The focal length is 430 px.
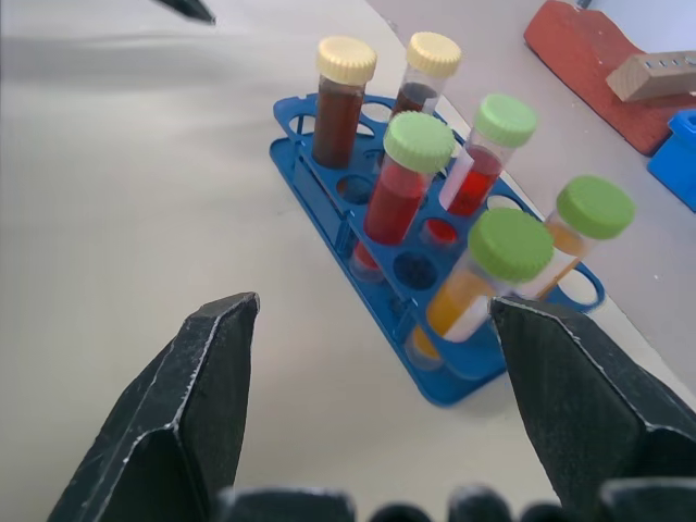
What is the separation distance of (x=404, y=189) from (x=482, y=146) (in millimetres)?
57

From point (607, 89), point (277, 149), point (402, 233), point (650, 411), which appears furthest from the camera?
point (607, 89)

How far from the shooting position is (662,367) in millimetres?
305

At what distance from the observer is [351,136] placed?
274mm

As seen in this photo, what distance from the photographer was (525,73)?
1.739ft

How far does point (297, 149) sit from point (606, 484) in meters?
0.266

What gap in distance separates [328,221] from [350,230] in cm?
2.1

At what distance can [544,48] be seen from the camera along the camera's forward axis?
53.8cm

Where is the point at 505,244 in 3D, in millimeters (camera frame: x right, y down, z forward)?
(68, -7, 180)

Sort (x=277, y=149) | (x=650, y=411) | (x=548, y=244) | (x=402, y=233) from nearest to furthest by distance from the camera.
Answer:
(x=650, y=411) → (x=548, y=244) → (x=402, y=233) → (x=277, y=149)

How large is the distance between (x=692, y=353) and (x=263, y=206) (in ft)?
1.111

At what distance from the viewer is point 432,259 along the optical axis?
0.858 feet

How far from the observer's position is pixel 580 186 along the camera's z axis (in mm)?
213

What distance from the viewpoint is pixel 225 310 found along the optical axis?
0.270 feet

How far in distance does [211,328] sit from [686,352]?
374 mm

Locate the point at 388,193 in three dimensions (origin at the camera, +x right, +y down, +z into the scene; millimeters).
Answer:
(25, -37, 231)

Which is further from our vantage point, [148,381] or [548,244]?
[548,244]

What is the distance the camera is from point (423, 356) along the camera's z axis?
0.255m

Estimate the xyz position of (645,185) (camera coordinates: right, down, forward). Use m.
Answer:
(0.313, -0.078, 0.439)

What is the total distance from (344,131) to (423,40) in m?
0.075

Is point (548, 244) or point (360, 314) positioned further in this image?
point (360, 314)

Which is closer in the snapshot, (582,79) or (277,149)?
(277,149)

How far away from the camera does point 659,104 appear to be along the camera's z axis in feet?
1.592
